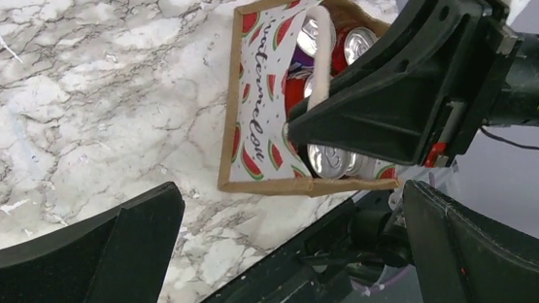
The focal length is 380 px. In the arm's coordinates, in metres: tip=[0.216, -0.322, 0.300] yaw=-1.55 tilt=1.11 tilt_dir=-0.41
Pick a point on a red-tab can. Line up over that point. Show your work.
Red-tab can: pixel (355, 40)
Where the gripper would land: (111, 181)
Offset right in the image ≈ 0.206 m
Offset up in the image ≈ 0.150 m
Image right, in the arm's axes = (cos(yaw), sin(yaw)) = (cos(-1.55), sin(-1.55)) = (0.021, -1.000)
Image up, in the arm's axes = (-sin(yaw), cos(yaw)) = (1.000, 0.021)
Move = offset right * image right + offset up * image up = 0.206 * (0.021, -1.000) + 0.150 * (1.000, 0.021) = (0.154, -0.203) m
Goal = tip + move = (0.216, -0.322) + (0.154, -0.203) = (0.370, -0.525) m
Length of the move = sqrt(0.154^2 + (-0.203)^2) = 0.255 m
Lined up before moving (within 0.02 m)? 0.255 >= 0.02, so no
